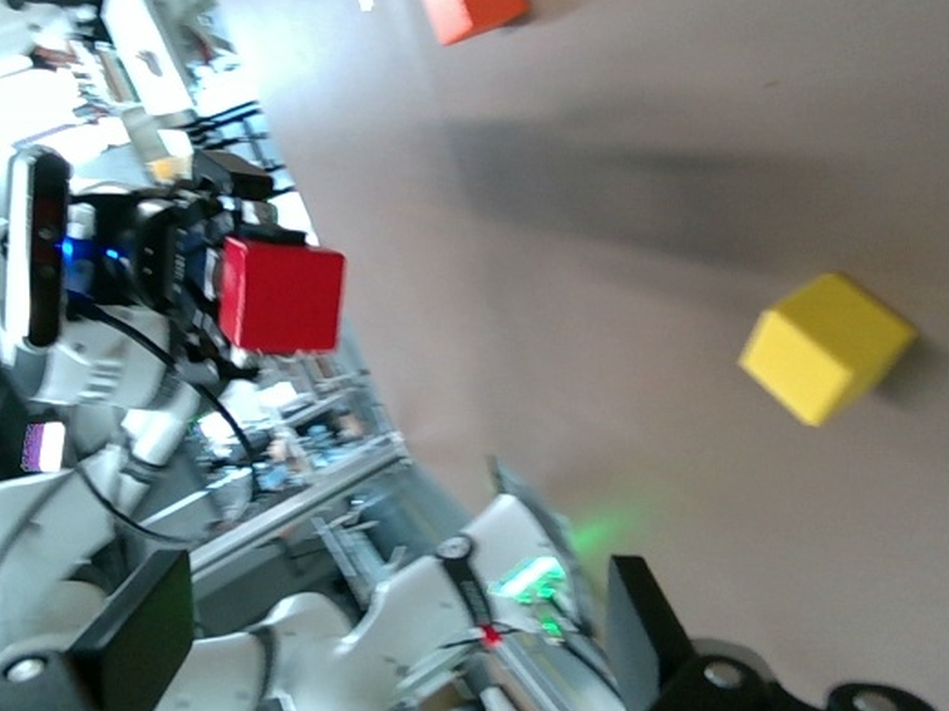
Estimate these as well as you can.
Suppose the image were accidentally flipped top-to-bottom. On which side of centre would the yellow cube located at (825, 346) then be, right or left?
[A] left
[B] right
[B] right

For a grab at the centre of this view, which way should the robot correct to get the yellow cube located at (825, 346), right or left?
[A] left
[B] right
[B] right

